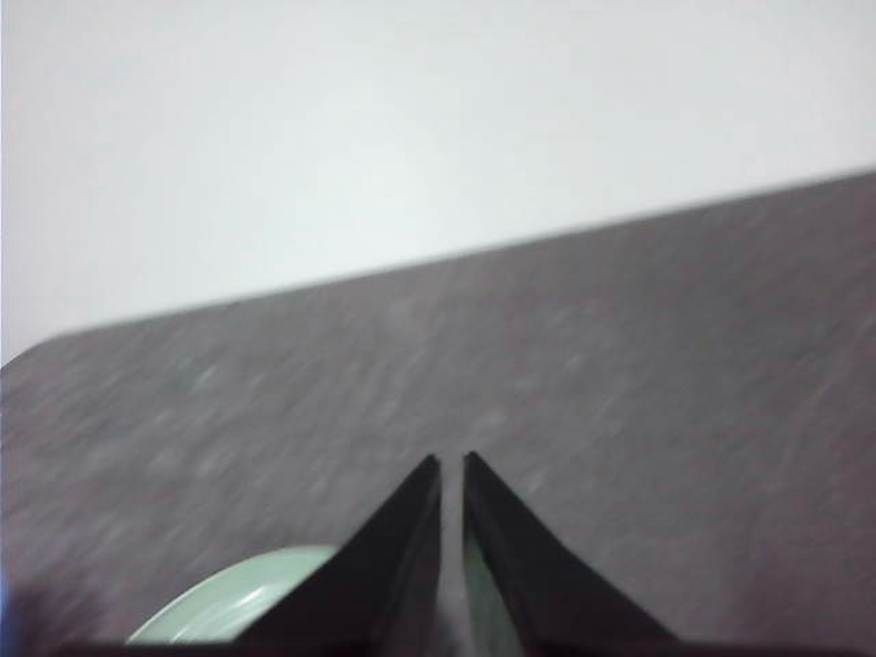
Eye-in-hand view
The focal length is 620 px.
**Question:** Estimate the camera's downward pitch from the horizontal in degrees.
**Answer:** 28°

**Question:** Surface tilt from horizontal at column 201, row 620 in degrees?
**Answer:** 39°

